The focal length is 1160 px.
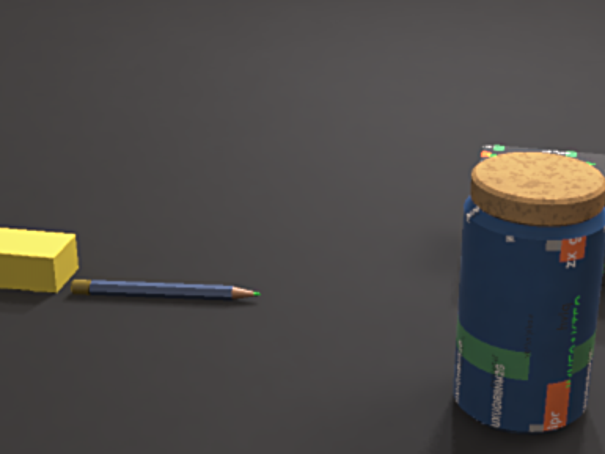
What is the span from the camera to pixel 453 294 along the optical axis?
76.7 cm

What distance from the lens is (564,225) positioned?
1.853ft

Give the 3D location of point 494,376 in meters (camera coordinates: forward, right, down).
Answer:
(0.602, 0.101, 0.079)

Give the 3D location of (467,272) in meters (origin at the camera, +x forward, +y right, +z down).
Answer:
(0.599, 0.086, 0.024)

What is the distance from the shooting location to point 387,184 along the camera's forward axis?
945 millimetres

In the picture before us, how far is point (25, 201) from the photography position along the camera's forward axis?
2.997ft

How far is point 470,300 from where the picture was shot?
601mm

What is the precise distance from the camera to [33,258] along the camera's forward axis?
30.16 inches

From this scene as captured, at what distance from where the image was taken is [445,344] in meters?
0.706

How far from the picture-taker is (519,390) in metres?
0.599

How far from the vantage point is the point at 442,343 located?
708mm

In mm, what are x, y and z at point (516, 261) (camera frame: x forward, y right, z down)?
(571, 107, 17)
